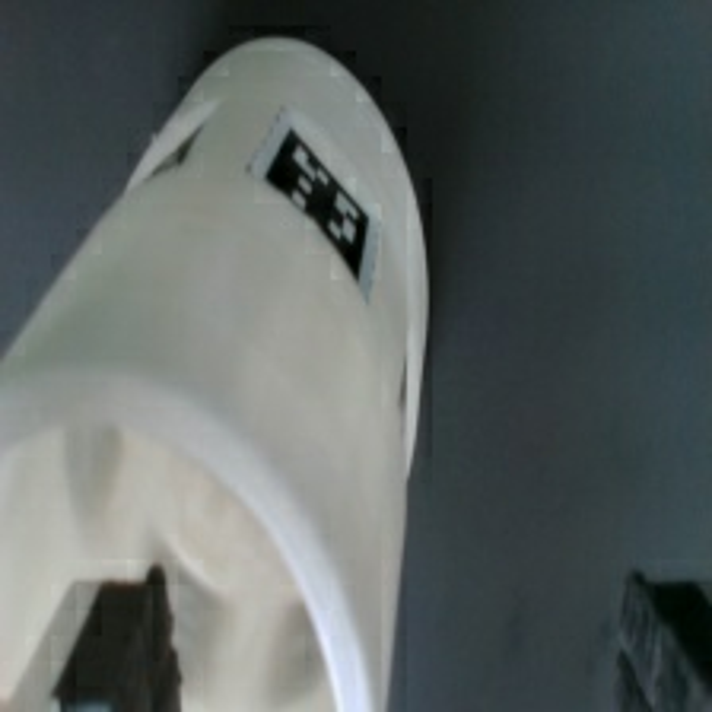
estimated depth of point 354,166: 0.116 m.
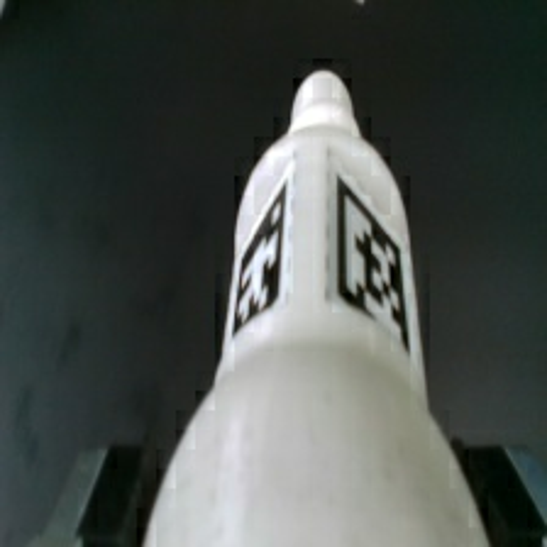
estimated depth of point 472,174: 0.233 m.
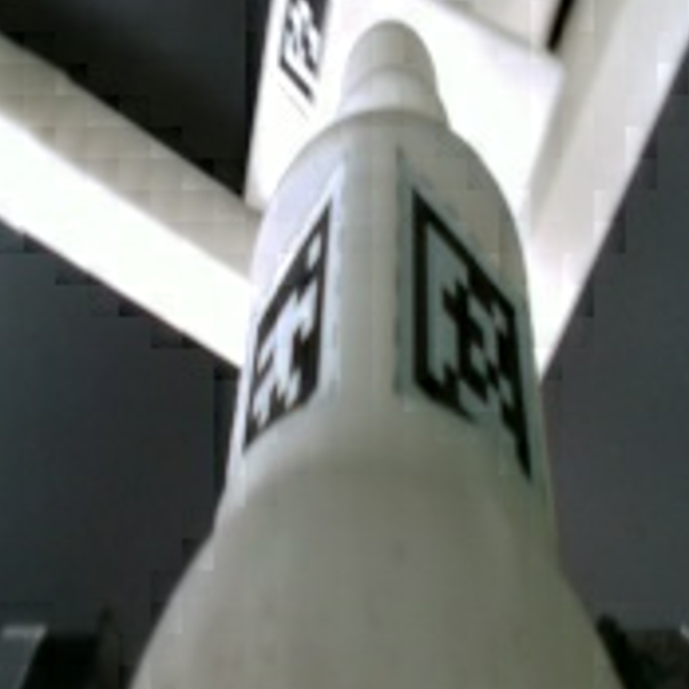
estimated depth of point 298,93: 0.202 m.
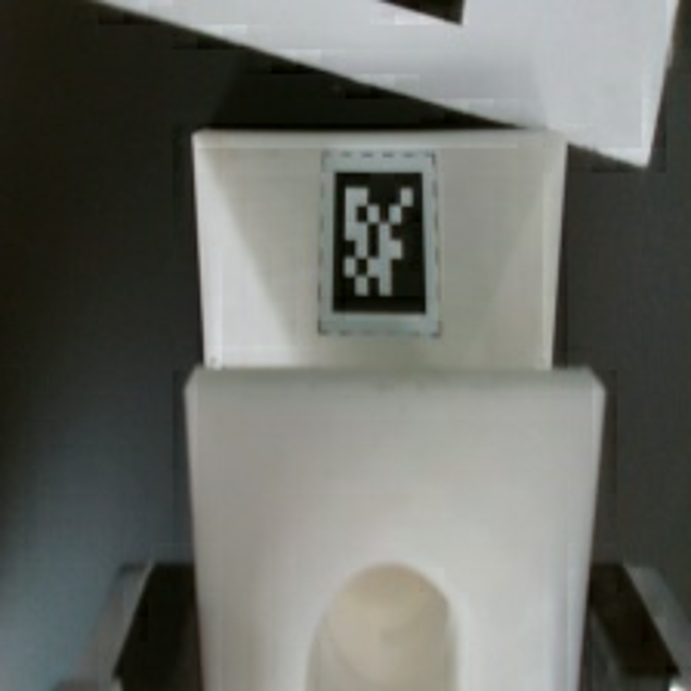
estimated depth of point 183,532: 0.140 m.
